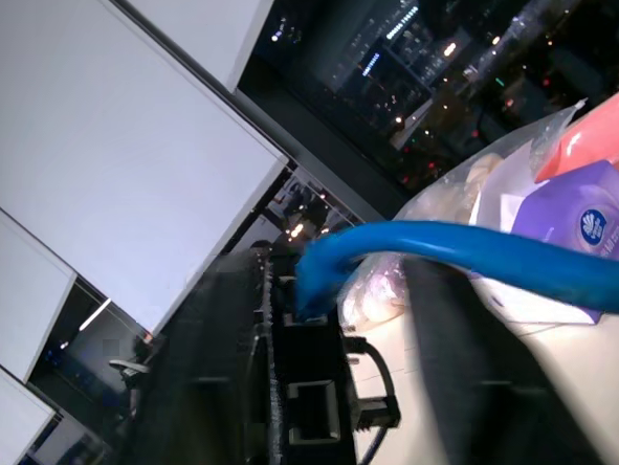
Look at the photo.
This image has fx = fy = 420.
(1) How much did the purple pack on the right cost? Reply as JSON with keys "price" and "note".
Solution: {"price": null, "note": "can't tell the cost from the photo"}
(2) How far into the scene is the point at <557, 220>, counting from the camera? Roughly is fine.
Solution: 31 centimetres
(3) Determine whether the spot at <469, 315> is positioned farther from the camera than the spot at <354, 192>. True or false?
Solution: False
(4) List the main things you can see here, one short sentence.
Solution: A blue cable, a black gripper, a thin black wire, a purple pack, a clear plastic bag, something pinkish-red, white panels and a dark window with city lights.
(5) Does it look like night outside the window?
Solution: Yes, it's dark out.
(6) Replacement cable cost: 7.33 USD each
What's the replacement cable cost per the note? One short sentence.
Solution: The replacement cable costs 7.33 USD each.
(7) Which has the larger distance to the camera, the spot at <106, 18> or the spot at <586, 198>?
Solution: The spot at <106, 18>
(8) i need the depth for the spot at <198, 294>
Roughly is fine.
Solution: 7 centimetres
